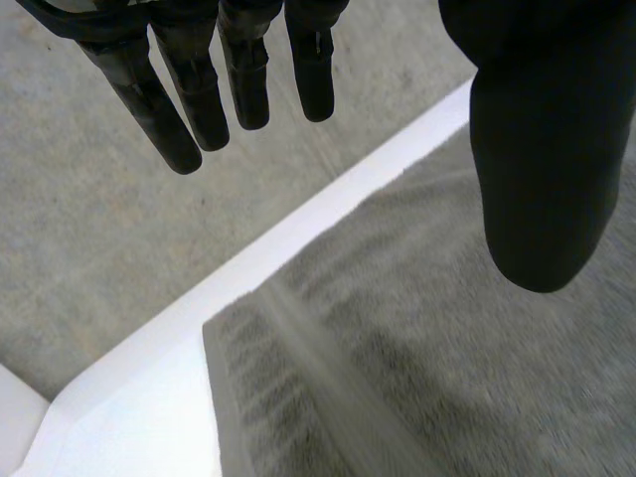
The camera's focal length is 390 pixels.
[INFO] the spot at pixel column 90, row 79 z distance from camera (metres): 0.529
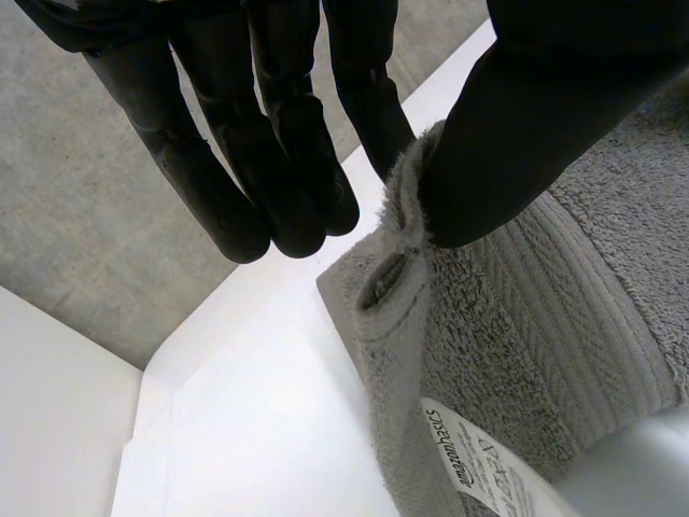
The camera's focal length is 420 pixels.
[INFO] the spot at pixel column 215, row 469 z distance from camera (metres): 0.310
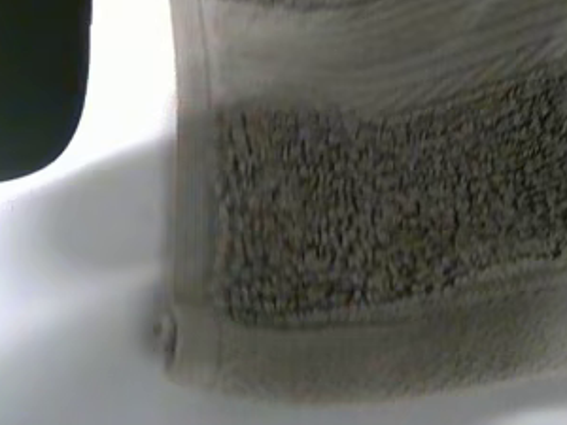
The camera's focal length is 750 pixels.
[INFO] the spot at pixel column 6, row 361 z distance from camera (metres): 0.128
